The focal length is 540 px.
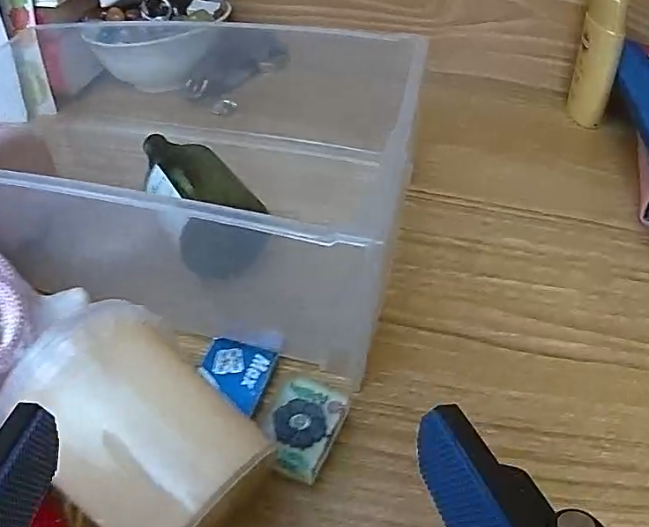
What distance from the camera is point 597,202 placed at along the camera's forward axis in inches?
11.75

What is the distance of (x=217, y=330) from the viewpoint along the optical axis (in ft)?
0.70

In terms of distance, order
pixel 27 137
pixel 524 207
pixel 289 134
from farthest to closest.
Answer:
pixel 289 134, pixel 524 207, pixel 27 137

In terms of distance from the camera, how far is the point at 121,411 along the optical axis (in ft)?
0.43

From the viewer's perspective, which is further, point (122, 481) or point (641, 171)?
point (641, 171)

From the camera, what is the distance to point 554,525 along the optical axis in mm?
74

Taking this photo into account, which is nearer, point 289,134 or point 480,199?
point 480,199

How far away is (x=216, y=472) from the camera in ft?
0.42

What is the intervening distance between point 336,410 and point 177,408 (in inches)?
2.69

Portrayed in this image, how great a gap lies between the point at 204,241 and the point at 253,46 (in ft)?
0.52

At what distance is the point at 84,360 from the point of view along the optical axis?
5.29 inches

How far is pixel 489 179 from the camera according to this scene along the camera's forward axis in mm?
309

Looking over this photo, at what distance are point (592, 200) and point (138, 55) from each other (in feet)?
0.95

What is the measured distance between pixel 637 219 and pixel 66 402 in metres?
0.31

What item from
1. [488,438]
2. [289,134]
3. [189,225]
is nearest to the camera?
[189,225]

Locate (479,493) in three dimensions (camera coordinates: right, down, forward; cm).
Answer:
(2.7, 3.8, 8.3)

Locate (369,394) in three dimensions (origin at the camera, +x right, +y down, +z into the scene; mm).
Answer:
(18, 50, 207)

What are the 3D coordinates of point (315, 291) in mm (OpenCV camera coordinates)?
(-3, 9, 176)

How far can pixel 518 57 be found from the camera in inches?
15.04

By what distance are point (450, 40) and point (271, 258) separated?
29.5 cm

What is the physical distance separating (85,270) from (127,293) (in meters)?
0.02

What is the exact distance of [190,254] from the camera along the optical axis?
0.598 ft

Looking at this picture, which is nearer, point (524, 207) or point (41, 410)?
point (41, 410)
